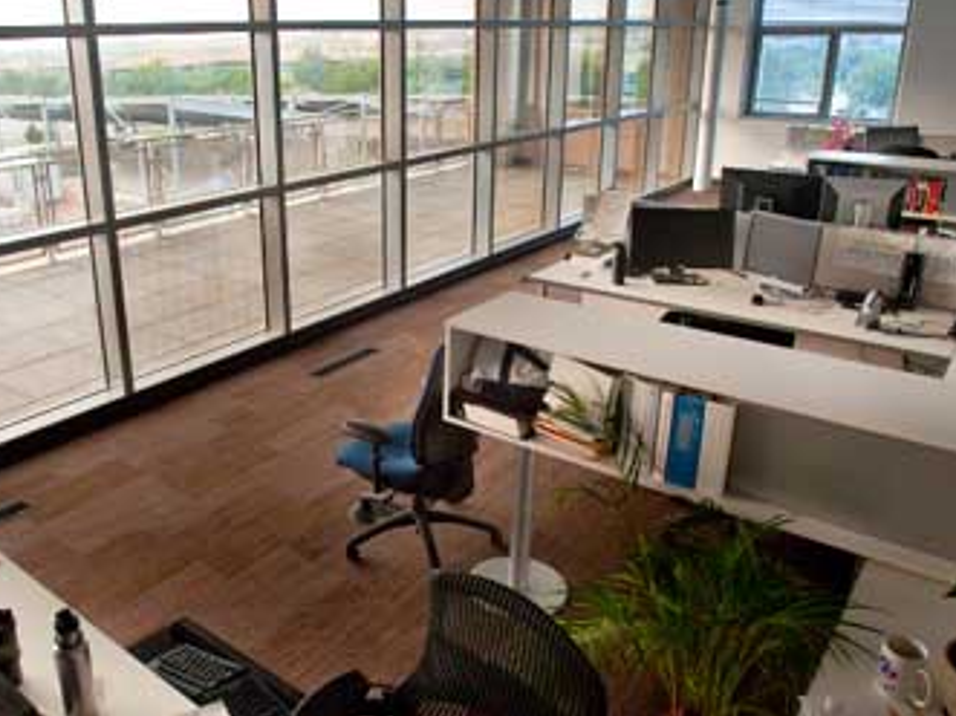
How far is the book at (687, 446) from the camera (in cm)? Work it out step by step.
Edge pixels: (690, 392), (678, 488)
True size: about 26.7 cm
Size in pixels = sqrt((690 - 678)^2 + (488 - 392)^2) = 97 px
Focal length: about 870 px
Depth = focal length * true size / size in pixels = 870 * 26.7 / 97 = 239.5 cm
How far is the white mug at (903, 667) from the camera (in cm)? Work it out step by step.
Edge pixels: (903, 635), (903, 702)
True size: about 13.8 cm
Size in pixels = 702 - 635 = 67 px
Depth = focal length * true size / size in pixels = 870 * 13.8 / 67 = 179.2 cm
